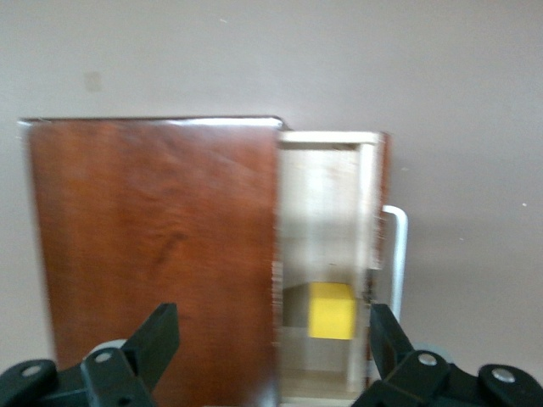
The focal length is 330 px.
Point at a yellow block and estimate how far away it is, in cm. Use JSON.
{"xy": [333, 303], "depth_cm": 37.3}
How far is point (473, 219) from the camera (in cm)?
50.4
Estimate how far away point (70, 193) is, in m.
0.336
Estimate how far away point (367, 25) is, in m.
0.472
